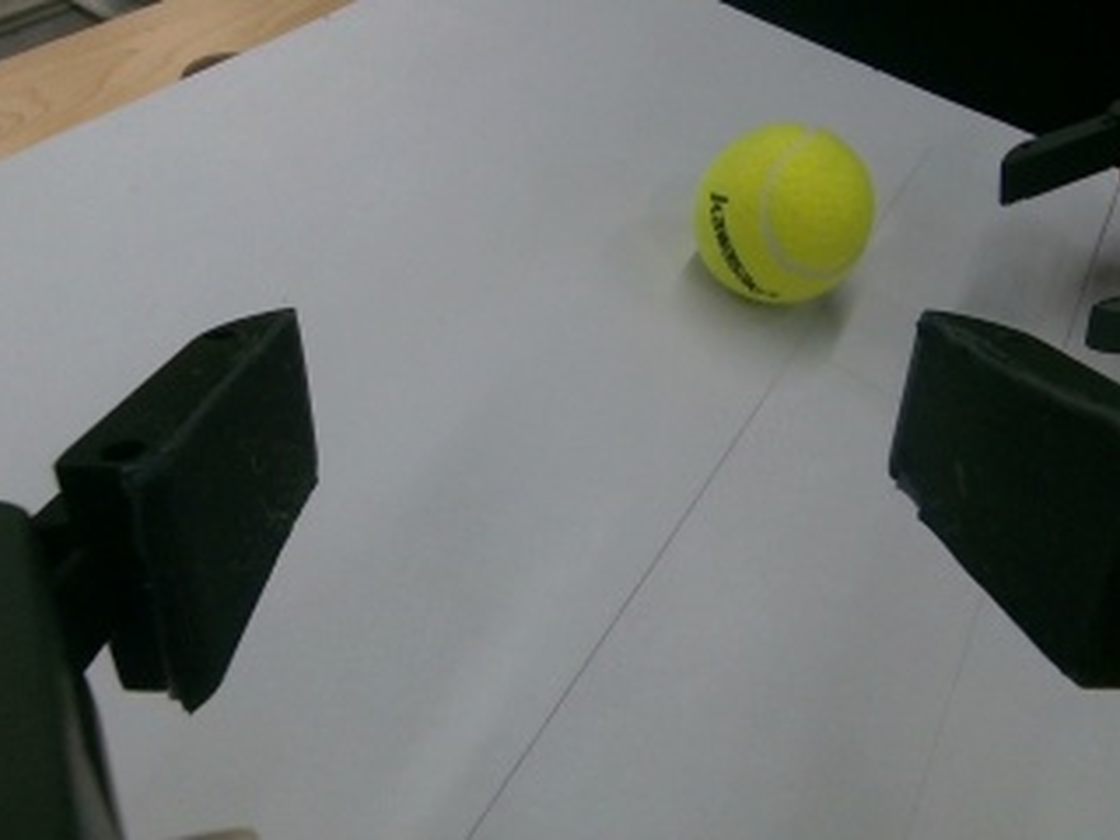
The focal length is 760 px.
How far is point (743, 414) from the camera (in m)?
0.275
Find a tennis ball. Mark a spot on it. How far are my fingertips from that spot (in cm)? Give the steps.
Where the fingertips would meet: pixel (589, 387), depth ≈ 10.8 cm
Tennis ball: pixel (785, 194), depth ≈ 26.4 cm
Ahead = object depth − fingertip depth = 26.4 − 10.8 = 15.6 cm
Right of the fingertips ≈ 7.5 cm
Down from the fingertips ≈ -7.4 cm
Distance = √(ahead² + right² + down²) = √(15.6² + 7.5² + (-7.4)²) = 18.8 cm
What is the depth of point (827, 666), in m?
0.221
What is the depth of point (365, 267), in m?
0.291
